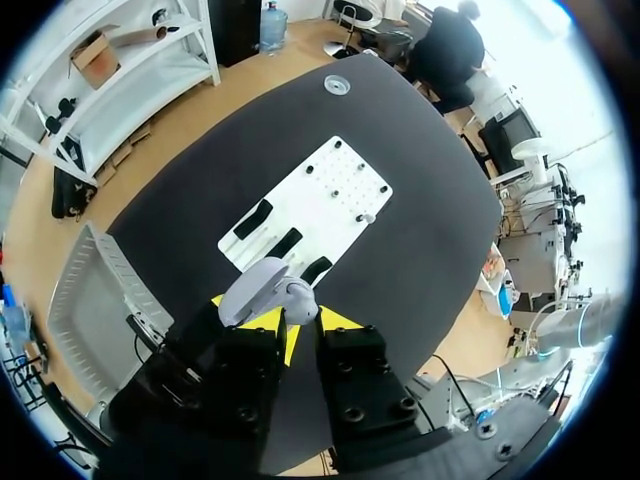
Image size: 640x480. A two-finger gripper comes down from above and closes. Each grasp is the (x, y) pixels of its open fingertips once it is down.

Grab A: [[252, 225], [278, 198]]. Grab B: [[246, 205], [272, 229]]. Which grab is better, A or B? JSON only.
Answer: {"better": "B", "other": "finger_hits_object"}

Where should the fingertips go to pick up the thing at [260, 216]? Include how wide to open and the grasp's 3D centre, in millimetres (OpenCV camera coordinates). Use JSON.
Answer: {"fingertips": [[244, 212], [263, 231]], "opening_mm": 43, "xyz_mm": [-83, -17, 322]}

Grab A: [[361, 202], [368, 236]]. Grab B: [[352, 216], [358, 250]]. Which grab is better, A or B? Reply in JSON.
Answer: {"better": "A", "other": "misses"}

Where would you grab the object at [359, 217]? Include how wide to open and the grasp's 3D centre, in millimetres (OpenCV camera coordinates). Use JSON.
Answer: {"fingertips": [[358, 231], [368, 210]], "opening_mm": 43, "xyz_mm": [97, -22, 356]}

